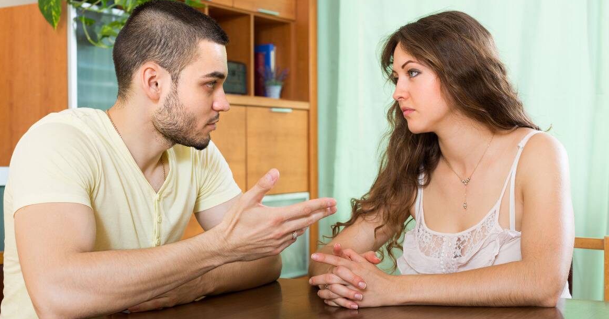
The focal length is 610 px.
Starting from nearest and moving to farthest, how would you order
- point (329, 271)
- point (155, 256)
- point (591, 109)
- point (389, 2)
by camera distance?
point (155, 256) → point (329, 271) → point (591, 109) → point (389, 2)

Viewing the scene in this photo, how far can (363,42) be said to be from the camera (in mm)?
3785

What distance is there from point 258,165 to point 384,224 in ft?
6.16

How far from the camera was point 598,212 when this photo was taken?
2.89 m

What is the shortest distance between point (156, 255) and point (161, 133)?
0.41 m

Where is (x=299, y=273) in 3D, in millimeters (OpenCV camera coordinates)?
(-30, 726, 3872)

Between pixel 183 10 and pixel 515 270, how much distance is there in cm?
102

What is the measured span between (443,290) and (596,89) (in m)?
2.08

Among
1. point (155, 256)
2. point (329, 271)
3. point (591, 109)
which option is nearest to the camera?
point (155, 256)

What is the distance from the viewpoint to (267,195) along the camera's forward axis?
359 centimetres

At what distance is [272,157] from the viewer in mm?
3681

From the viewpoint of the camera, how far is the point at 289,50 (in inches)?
157

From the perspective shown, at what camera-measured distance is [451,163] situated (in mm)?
1801

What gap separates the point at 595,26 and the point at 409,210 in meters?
1.69

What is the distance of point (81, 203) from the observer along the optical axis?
1.24 metres

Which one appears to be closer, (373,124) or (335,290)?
(335,290)

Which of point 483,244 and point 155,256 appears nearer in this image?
point 155,256

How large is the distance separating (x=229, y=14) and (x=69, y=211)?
2.68 meters

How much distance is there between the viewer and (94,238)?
1.25 meters

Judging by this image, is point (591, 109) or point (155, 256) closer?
point (155, 256)

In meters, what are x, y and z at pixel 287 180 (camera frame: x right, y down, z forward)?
(-0.10, 0.13, 3.78)

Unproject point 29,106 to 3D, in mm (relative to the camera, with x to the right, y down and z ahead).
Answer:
(-1205, -231, 2661)

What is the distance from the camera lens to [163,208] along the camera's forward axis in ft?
5.07
